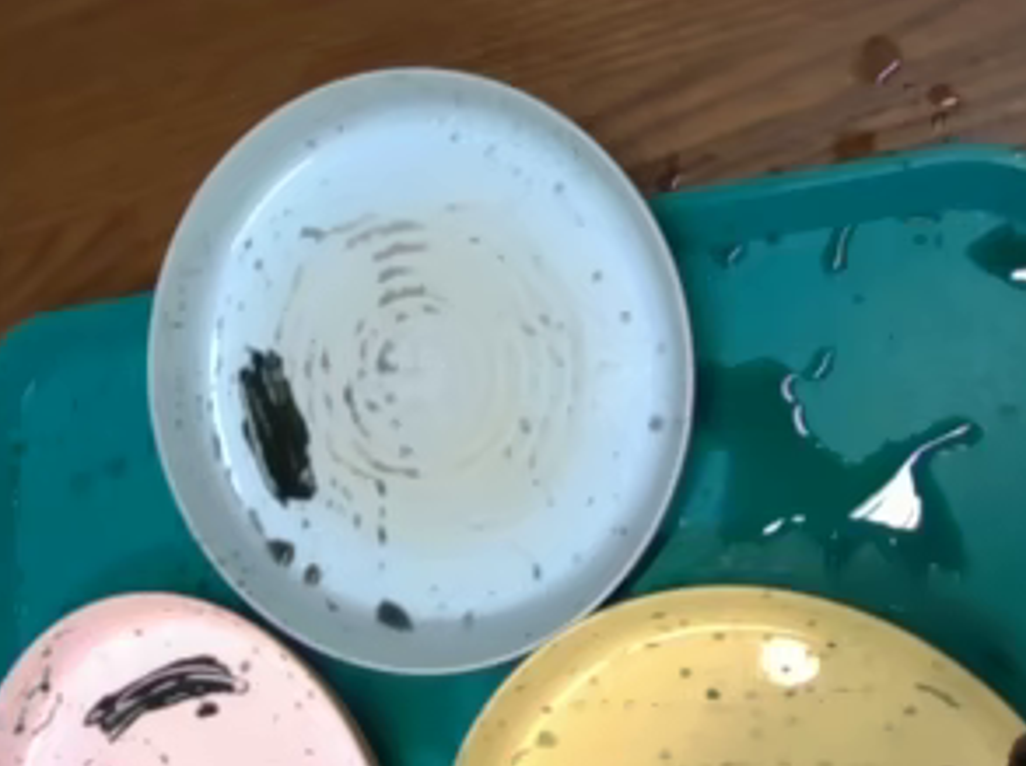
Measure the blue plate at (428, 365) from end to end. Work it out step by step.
True span ≈ 18.7 cm
Edge pixels: (420, 71), (420, 673)
Span in the image = 673 − 71 = 602 px
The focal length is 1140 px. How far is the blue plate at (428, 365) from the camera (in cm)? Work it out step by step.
Depth = focal length × true span ÷ span in the image = 1140 × 18.7 ÷ 602 = 35.4 cm
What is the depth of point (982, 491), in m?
0.306
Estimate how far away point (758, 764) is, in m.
0.321
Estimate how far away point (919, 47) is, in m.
0.325
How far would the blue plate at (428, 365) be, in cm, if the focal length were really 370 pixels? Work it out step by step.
Depth = focal length × true span ÷ span in the image = 370 × 18.7 ÷ 602 = 11.5 cm
